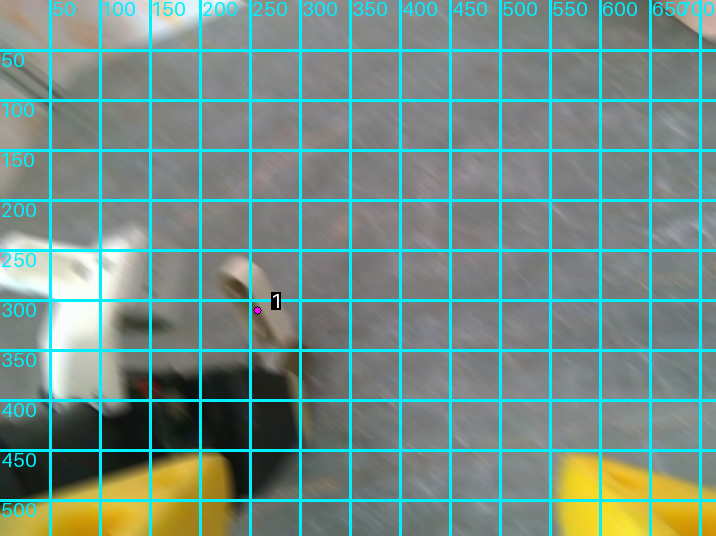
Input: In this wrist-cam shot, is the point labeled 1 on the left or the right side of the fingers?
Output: Left
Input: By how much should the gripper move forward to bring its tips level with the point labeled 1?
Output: 17.1 cm
